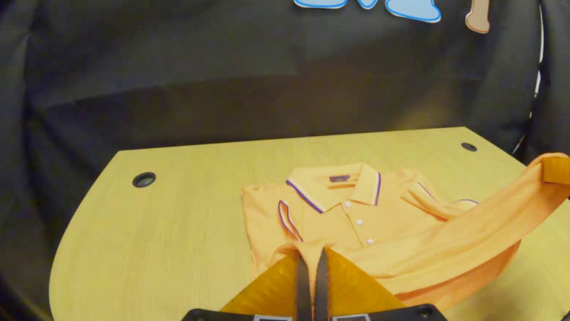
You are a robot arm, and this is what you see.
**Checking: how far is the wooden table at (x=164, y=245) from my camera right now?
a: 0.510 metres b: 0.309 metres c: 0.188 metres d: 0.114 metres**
b

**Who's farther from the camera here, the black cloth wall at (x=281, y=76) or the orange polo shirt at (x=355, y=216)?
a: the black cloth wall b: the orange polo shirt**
a

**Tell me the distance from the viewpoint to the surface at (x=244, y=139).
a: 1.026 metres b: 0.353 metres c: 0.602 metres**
c

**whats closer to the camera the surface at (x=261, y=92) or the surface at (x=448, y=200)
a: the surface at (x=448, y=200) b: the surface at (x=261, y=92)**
a

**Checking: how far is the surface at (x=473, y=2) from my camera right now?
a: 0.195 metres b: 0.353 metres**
b

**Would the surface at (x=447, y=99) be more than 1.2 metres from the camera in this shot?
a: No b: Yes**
a

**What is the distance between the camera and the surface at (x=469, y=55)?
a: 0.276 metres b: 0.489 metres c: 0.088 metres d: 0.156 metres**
b

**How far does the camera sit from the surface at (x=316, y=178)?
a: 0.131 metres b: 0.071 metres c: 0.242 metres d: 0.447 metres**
d

